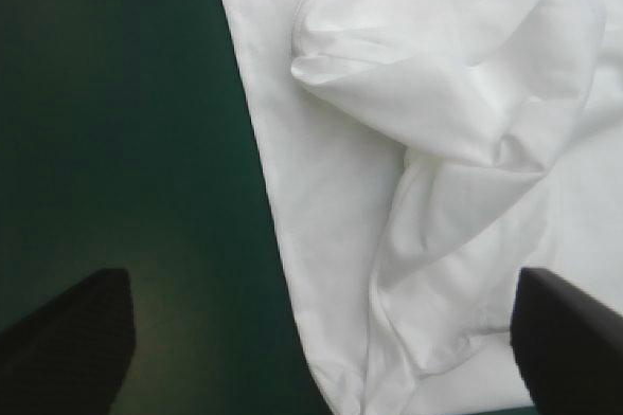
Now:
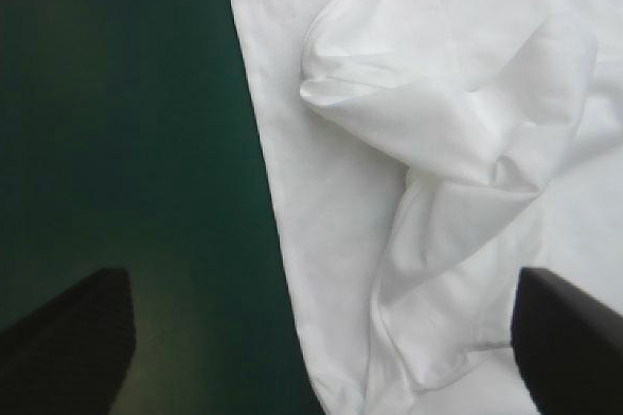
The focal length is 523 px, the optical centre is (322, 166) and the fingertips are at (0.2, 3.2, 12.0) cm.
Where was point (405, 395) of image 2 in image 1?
[406, 380]
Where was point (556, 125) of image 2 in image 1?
[563, 100]
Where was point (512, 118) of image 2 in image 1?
[516, 93]
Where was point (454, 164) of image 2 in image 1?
[454, 144]
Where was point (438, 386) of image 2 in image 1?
[440, 371]
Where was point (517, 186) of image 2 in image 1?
[522, 166]
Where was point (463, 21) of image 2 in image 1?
out of view
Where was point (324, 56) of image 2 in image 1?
[316, 31]
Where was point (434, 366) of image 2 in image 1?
[435, 351]
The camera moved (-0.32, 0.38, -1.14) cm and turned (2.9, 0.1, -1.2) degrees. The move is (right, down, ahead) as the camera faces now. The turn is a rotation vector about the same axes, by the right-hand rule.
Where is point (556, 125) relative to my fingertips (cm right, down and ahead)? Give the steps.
In image 1: (563, 100)
Lens distortion: small
Without the rotation = (563, 100) rotated by (-2.9, -0.1, 1.2) degrees = (562, 132)
Disparity in y = 132 - 125 = 7 px, too small to triangulate
Depth by eye: about 24.1 cm
Right of the camera = (x - centre x) * depth / focal length = (556 - 322) * 24.1 / 523 = 10.8 cm
Down from the camera = (y - centre y) * depth / focal length = (125 - 166) * 24.1 / 523 = -1.9 cm
From the fingertips = (right, down, depth) - fingertips = (10.8, -1.9, 24.1) - (0.2, 3.2, 12.0) = (10.6, -5.1, 12.1) cm
Between the fingers? no
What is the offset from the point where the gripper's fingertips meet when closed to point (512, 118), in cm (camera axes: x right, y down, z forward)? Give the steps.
In image 1: (516, 93)
Lens distortion: small
Without the rotation = (516, 93) rotated by (-2.9, -0.1, 1.2) degrees = (515, 124)
Disparity in y = 124 - 118 = 6 px, too small to triangulate
Depth by eye: about 25.7 cm
Right of the camera = (x - centre x) * depth / focal length = (512 - 322) * 25.7 / 523 = 9.3 cm
Down from the camera = (y - centre y) * depth / focal length = (118 - 166) * 25.7 / 523 = -2.4 cm
From the fingertips = (right, down, depth) - fingertips = (9.3, -2.4, 25.7) - (0.2, 3.2, 12.0) = (9.1, -5.6, 13.7) cm
Between the fingers? no
